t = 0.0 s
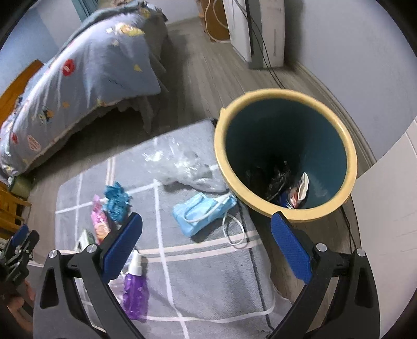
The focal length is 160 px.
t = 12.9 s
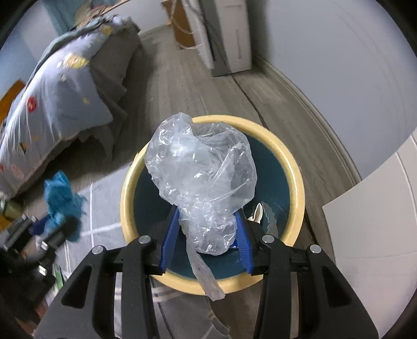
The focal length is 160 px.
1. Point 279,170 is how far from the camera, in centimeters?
21.7 centimetres.
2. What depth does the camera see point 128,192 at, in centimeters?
22.4 centimetres.
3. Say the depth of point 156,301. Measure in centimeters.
16.9 centimetres.
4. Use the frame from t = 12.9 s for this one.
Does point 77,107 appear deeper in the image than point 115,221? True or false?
True.
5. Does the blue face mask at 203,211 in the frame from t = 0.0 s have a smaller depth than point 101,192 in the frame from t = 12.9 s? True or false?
True.
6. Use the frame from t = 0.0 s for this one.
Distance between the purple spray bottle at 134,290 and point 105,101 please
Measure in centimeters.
60.2 centimetres.
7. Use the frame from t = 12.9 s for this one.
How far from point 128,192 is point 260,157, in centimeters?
22.0 centimetres.
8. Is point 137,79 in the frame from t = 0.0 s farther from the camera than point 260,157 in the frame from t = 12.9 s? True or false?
True.
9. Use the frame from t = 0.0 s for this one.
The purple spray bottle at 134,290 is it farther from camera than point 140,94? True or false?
False.
